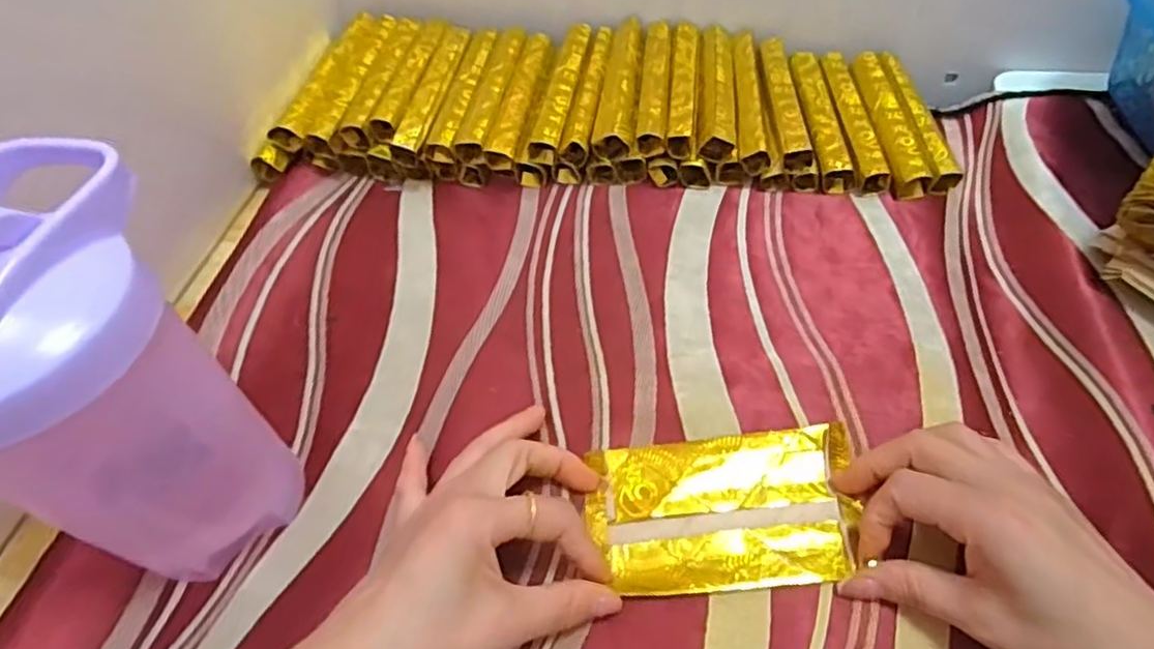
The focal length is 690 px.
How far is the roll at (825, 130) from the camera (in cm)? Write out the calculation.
Endpoints: (804, 52), (841, 193)
Physical span ≈ 10.4 cm
Apparent span = √((841 − 804)² + (193 − 52)²) = 146 px
Distance from the camera = focal length × physical span / apparent span = 690 × 10.4 / 146 = 49.2 cm
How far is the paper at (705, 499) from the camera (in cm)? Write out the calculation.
Endpoints: (589, 534), (857, 502)
Physical span ≈ 12.6 cm
Apparent span = √((857 − 589)² + (534 − 502)²) = 270 px
Distance from the camera = focal length × physical span / apparent span = 690 × 12.6 / 270 = 32.2 cm
